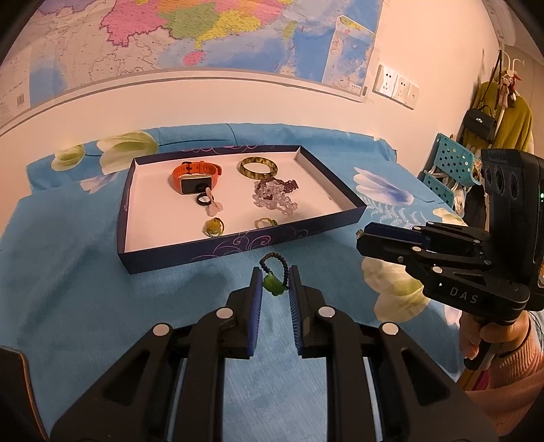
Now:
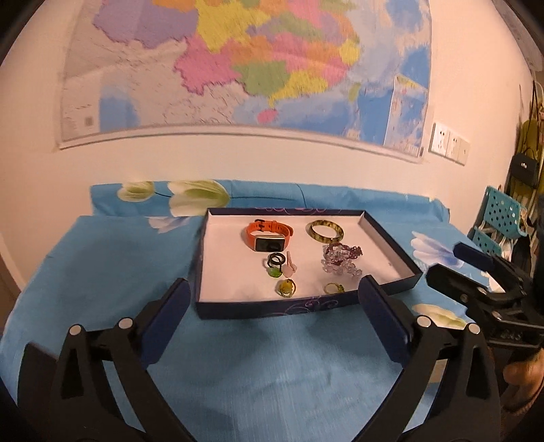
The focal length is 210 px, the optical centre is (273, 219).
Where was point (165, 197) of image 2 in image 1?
[95, 157]
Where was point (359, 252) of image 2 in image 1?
[295, 186]
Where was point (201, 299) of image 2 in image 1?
[125, 250]
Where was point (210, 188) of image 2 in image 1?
[137, 139]
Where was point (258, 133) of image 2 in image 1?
[184, 76]
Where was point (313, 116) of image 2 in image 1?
[243, 54]
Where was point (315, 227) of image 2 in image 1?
[246, 164]
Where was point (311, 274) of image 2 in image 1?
[241, 211]
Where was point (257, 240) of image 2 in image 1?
[183, 182]
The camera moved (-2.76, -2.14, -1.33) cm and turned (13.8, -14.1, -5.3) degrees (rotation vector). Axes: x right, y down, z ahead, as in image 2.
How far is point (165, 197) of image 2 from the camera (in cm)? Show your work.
In image 1: (95, 157)
Lens distortion: too large to triangulate
Depth by eye ≈ 36.9 cm
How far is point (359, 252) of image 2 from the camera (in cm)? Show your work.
In image 1: (295, 186)
Lens distortion: too large to triangulate
Depth by eye ≈ 31.0 cm
